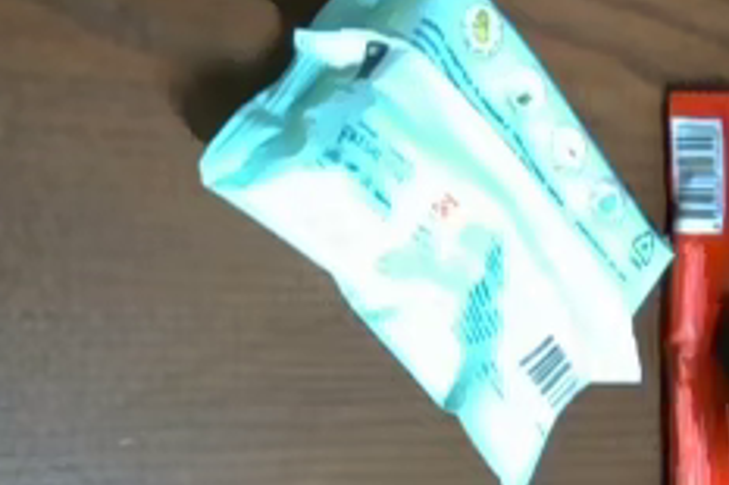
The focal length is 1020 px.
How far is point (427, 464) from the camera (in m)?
0.277
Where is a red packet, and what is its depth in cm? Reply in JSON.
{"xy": [711, 117], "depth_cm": 29.8}
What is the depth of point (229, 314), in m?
0.246
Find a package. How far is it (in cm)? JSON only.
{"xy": [411, 161], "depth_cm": 22.9}
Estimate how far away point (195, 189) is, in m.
0.238
